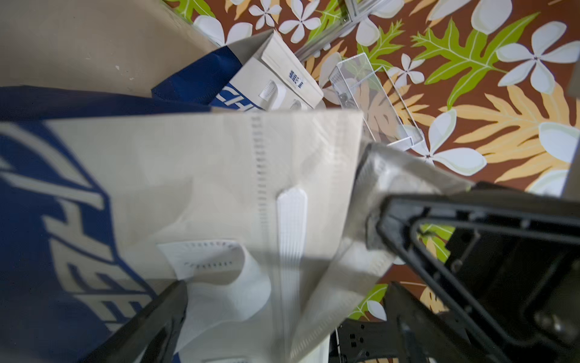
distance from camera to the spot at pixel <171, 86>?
0.350 m
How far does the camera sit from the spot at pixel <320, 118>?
0.067 m
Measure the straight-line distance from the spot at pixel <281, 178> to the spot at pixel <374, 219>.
0.042 m
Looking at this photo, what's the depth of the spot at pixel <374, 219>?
0.084 m
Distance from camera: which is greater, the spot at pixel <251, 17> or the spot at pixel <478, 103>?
The spot at pixel <251, 17>
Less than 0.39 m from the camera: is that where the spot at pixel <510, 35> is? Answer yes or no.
No
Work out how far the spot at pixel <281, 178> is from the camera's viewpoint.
0.076 m
